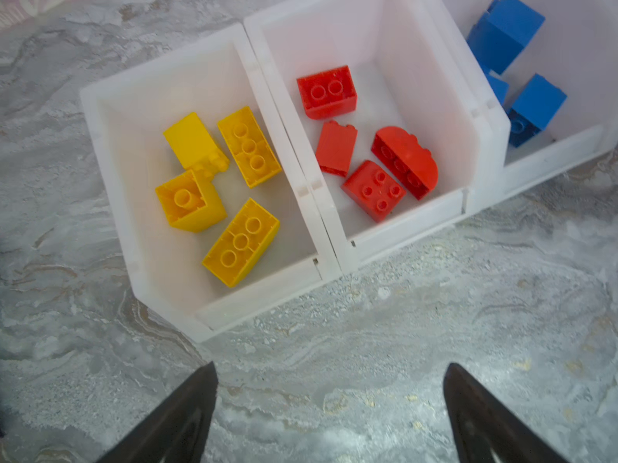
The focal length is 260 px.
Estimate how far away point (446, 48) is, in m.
0.17
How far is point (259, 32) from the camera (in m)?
0.18
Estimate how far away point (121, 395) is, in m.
0.23
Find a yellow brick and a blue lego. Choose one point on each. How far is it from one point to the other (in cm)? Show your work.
Yellow brick: at (248, 144), depth ≈ 23.0 cm
Blue lego: at (541, 99), depth ≈ 21.6 cm
Gap in the image plane ≈ 24.7 cm
Depth gap = 23.0 − 21.6 = 1.4 cm
Total distance = √(gap in the image plane² + depth gap²) = √(24.7² + 1.4²) = 24.7 cm
